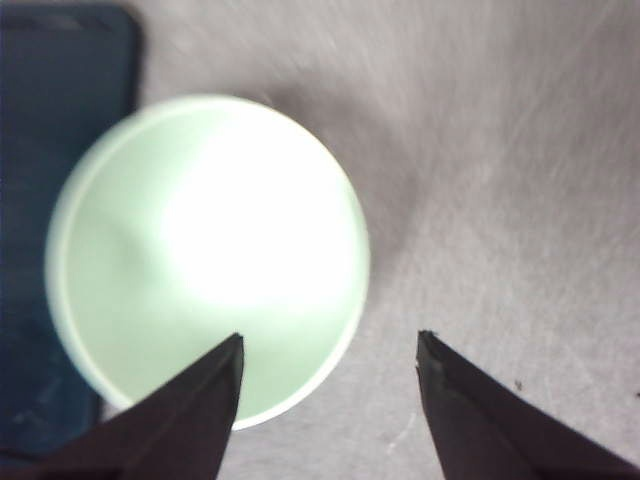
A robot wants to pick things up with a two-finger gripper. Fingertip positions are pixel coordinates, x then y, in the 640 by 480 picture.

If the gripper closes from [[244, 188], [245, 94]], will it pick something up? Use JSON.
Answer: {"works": true}

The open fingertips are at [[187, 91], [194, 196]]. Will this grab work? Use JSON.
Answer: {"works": true}

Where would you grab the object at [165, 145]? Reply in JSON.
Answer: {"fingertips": [[232, 174], [233, 98]]}

